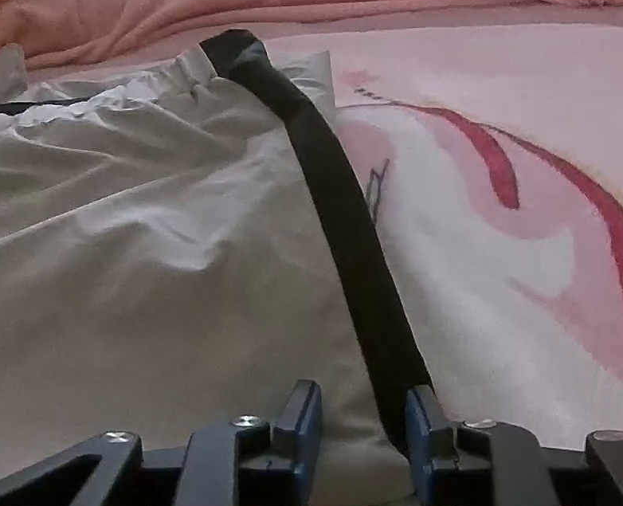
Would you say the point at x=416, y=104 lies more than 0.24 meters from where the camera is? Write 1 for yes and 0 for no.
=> 1
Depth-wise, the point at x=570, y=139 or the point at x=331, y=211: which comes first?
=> the point at x=331, y=211
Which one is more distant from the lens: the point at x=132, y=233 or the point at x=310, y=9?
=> the point at x=310, y=9
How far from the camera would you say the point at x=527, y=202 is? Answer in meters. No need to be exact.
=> 0.25 meters
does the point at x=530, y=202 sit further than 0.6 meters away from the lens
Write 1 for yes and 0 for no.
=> 0
